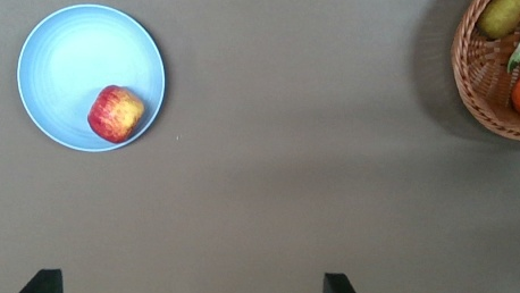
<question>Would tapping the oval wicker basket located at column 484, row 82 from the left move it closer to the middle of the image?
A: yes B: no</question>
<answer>B</answer>
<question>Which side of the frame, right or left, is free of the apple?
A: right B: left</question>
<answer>A</answer>
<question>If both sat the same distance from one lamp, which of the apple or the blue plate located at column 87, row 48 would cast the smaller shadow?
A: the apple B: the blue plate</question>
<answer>A</answer>
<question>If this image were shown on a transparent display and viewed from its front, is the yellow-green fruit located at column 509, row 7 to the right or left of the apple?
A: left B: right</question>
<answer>B</answer>
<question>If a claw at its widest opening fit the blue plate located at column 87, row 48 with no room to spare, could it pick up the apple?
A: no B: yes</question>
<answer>B</answer>
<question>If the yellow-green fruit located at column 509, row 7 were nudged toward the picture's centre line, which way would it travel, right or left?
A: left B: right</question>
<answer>A</answer>
